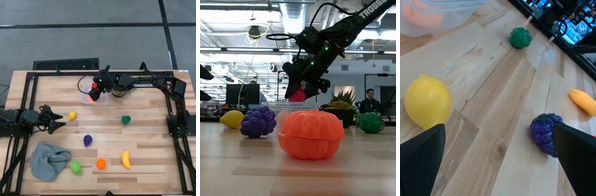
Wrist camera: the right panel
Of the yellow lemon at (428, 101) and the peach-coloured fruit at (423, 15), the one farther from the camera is the peach-coloured fruit.
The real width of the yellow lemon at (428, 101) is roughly 46 millimeters.
